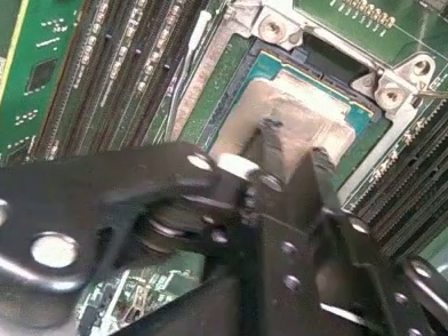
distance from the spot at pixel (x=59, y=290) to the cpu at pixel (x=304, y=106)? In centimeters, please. Roughly 10.9 cm.
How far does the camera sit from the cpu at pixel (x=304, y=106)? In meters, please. It's about 0.153 m away.
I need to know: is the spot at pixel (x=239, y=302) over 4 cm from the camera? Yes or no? yes
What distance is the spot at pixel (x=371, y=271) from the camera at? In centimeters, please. Around 9.7 cm.
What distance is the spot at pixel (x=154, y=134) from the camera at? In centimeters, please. It's 17.1 cm away.
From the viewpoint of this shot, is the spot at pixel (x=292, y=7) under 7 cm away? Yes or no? no
